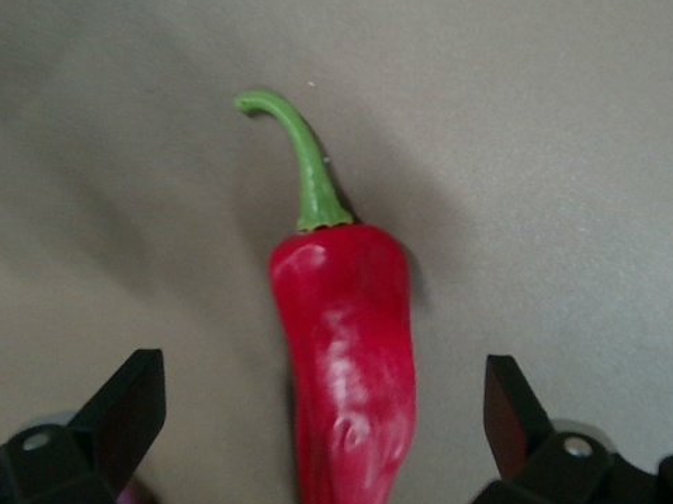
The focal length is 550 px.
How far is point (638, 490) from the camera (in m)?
0.100
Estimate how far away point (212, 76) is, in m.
0.173
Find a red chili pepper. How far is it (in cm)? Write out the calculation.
Pixel: (343, 371)
Edges: (276, 307), (408, 286)
Size in the image = √((408 - 276)² + (307 - 286)²) = 134 px
Real size ≈ 4.0 cm
Depth = focal length · real size / size in the image = 550 · 4.0 / 134 = 16.4 cm
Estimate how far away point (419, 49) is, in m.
0.171
